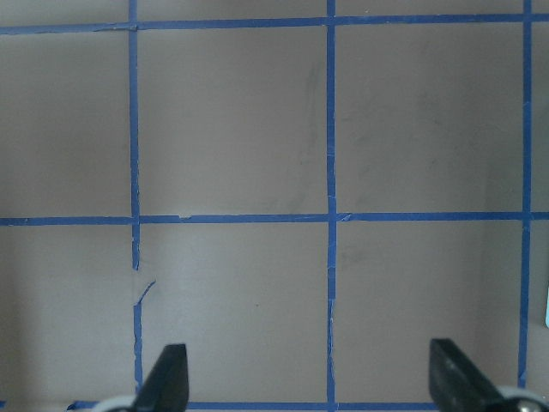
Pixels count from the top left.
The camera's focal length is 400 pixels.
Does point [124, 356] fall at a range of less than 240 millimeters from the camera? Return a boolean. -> False
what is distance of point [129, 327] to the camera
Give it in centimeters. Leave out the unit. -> 50.6
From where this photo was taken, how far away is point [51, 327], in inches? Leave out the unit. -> 20.0
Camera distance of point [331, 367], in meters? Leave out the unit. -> 0.502
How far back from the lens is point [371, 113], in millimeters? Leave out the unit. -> 487
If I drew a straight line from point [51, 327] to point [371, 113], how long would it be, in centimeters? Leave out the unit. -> 48.8
